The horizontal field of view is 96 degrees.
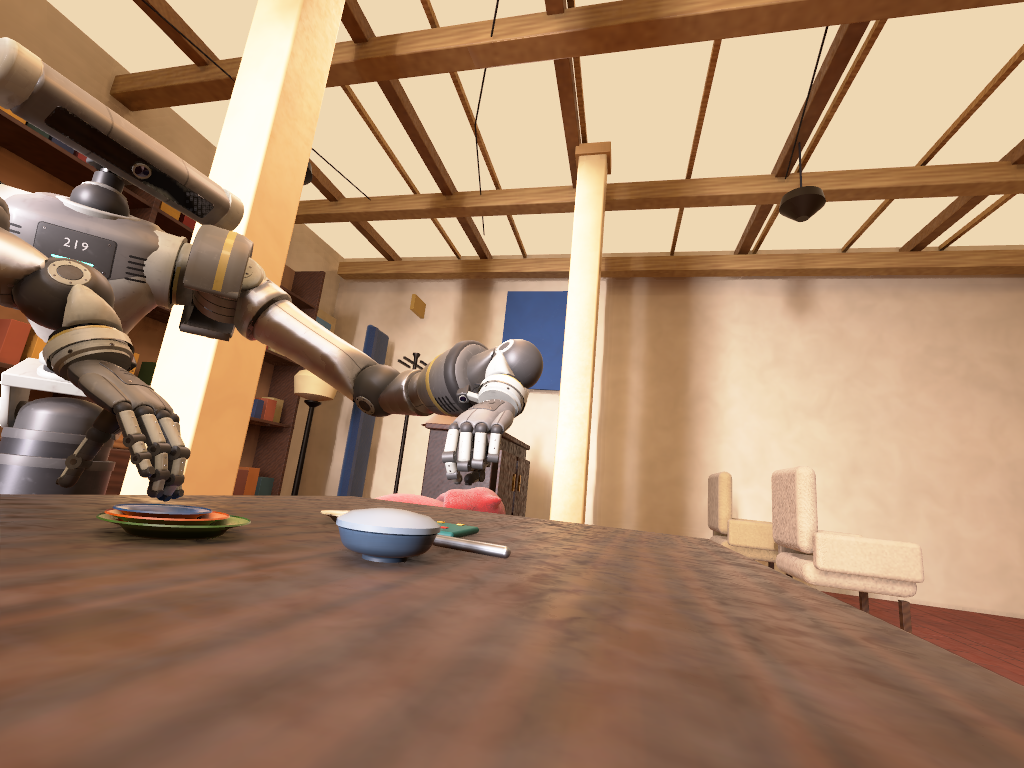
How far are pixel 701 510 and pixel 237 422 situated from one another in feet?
17.623

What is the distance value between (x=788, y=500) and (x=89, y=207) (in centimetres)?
361.6

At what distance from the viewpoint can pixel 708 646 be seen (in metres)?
0.257

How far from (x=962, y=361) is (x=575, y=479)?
533.3 centimetres

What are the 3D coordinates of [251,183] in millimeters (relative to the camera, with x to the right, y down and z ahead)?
(-1322, -1017, 2324)

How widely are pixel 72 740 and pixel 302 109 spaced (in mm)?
3195

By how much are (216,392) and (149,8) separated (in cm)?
368.2

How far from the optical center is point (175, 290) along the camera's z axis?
76.4 cm

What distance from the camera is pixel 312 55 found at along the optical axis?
8.793 ft

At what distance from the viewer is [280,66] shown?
8.144 feet

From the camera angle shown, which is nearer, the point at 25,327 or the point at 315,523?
the point at 315,523

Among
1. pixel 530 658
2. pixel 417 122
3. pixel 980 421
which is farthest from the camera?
pixel 980 421

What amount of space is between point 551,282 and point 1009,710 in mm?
7047

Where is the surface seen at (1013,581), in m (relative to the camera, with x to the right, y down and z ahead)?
(5.453, 2.148, 4.980)

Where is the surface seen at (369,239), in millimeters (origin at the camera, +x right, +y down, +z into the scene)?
(-2150, -2180, 6910)

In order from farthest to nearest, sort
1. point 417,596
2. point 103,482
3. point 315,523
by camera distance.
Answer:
point 103,482
point 315,523
point 417,596

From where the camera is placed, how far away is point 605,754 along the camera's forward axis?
13.9 centimetres

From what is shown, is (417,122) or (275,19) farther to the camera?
(417,122)

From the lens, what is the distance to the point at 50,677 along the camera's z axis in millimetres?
150

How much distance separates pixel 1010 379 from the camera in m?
5.420

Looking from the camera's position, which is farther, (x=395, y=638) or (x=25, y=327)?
(x=25, y=327)

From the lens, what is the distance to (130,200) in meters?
3.884

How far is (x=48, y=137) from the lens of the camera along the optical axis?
10.994 feet
